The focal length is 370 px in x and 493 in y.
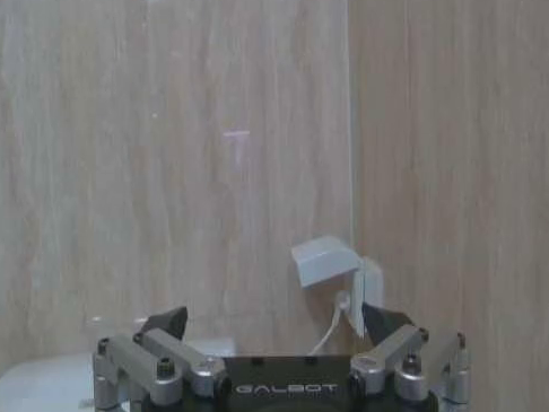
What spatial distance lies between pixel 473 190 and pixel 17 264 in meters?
0.806

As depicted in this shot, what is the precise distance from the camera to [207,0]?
2.401 ft

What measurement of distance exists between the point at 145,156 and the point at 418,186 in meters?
0.513

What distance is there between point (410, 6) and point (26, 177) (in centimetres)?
73.4

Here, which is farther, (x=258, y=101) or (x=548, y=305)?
(x=258, y=101)

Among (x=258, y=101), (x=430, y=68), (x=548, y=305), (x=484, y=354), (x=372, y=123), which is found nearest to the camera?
(x=548, y=305)

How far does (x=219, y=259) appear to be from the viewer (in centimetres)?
76.6

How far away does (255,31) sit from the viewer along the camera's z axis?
2.445ft

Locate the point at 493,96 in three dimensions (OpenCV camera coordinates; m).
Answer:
(0.228, -0.086, 0.389)

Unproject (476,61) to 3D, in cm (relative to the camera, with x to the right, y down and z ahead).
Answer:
(22.2, -12.0, 41.1)

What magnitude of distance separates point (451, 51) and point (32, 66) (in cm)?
73.8

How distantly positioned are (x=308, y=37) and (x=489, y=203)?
0.472 meters

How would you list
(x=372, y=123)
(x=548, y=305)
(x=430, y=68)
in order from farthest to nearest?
(x=372, y=123) > (x=430, y=68) > (x=548, y=305)

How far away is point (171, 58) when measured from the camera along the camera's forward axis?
728mm

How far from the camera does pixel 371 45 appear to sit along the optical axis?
2.195 feet

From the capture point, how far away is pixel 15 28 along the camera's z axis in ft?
2.277

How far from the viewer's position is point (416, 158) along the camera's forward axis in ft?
1.760

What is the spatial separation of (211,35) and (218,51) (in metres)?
0.027

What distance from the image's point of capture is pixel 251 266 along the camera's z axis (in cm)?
77.5

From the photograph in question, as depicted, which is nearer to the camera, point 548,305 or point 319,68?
point 548,305

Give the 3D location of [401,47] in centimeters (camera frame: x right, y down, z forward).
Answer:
(19.3, -18.2, 56.5)

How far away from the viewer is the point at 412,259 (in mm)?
554
